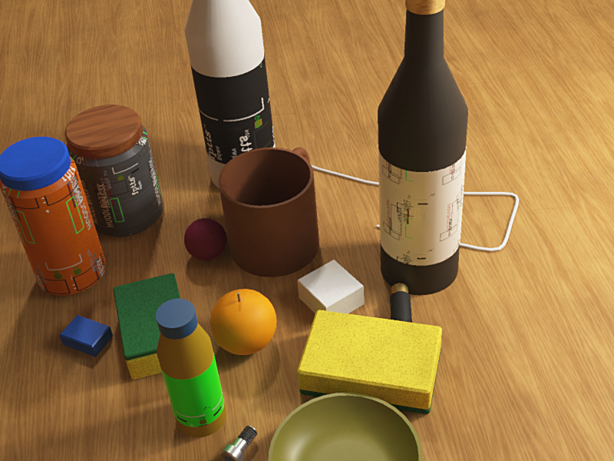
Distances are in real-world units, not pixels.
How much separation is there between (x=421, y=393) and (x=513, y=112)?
45.2cm

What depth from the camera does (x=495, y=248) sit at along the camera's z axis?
2.881ft

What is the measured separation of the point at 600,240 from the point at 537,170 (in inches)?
4.84

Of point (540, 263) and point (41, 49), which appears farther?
point (41, 49)

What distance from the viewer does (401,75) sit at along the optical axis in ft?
2.339

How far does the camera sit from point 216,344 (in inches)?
32.11

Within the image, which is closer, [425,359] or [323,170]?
[425,359]

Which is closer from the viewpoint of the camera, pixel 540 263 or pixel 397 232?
pixel 397 232

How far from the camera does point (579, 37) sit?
116.4 cm

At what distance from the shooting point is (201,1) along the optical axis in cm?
84.1

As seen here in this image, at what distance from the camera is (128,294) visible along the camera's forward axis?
0.824 metres

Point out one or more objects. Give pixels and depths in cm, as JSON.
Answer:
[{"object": "block", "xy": [86, 336], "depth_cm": 81.3}, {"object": "sponge", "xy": [371, 359], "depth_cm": 74.9}, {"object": "plug", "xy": [401, 303], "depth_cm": 81.1}, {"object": "bolt", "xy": [239, 445], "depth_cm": 71.5}]

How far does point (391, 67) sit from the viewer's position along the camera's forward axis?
44.97 inches

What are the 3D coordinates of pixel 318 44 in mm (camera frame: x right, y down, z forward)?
(16, -251, 1196)

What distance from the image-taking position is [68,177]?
0.800 meters

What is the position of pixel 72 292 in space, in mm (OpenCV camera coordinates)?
(-230, 61, 867)

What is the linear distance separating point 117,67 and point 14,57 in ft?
0.517

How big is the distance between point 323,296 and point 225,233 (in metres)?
0.135
